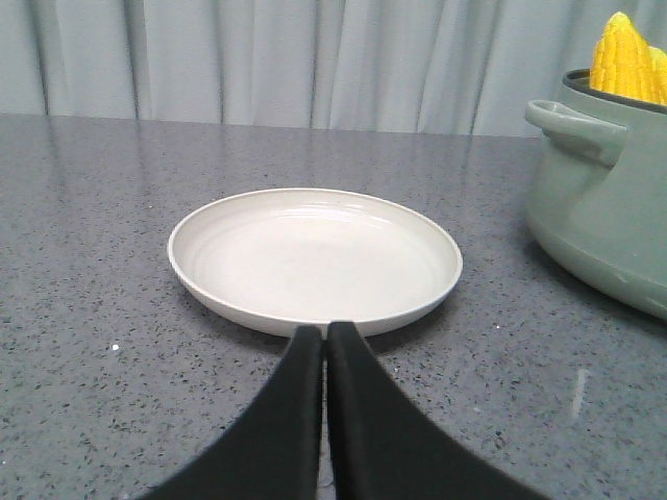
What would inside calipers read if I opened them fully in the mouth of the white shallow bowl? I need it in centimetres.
19.0 cm.

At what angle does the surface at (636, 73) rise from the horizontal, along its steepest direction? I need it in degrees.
33 degrees.

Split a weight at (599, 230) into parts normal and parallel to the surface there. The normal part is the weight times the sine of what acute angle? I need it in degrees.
3 degrees.

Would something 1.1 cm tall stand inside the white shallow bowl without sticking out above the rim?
Yep.

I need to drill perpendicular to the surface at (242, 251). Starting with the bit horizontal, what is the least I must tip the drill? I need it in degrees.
85 degrees.

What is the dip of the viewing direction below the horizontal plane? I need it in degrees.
27 degrees.

